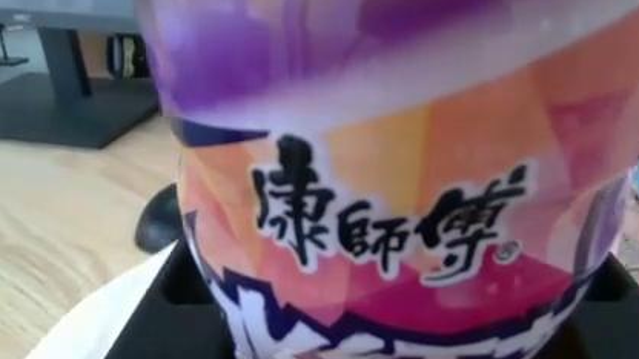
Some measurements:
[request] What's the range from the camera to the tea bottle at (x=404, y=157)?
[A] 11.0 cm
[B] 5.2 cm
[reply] B
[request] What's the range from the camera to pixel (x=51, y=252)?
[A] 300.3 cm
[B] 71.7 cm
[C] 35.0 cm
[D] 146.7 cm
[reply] C
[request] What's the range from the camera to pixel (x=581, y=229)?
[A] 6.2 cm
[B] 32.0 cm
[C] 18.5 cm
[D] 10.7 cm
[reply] A
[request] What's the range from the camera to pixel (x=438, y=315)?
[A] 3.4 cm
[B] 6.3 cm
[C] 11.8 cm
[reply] B
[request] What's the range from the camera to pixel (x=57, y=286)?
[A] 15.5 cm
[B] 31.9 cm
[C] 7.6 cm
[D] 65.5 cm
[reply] B
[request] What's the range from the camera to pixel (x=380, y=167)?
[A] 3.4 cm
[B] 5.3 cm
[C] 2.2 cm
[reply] B
